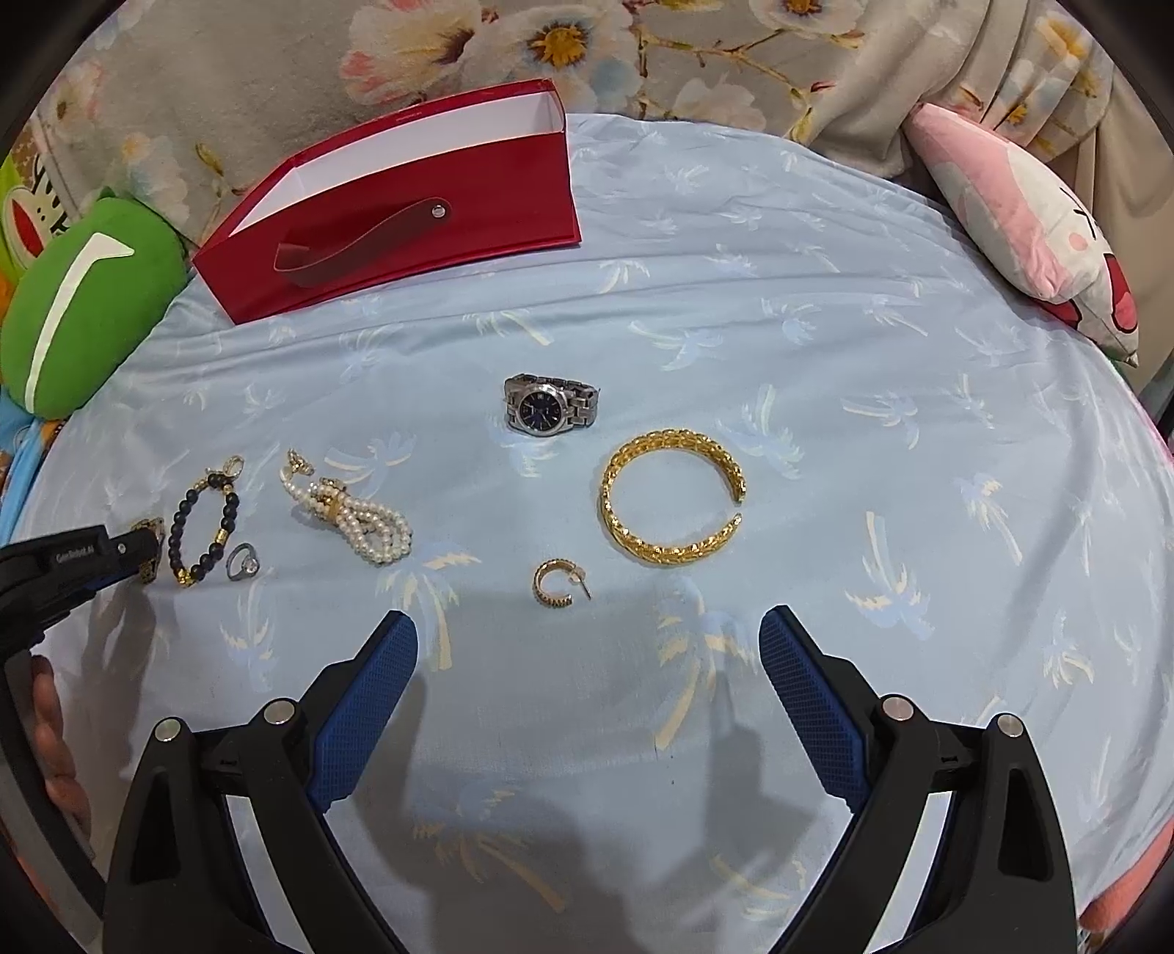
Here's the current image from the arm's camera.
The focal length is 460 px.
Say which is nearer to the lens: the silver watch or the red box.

The silver watch

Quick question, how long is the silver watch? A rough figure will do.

Roughly 4 centimeters

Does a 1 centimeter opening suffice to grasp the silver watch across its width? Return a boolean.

False

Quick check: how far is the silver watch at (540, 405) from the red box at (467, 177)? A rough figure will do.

Roughly 19 centimeters

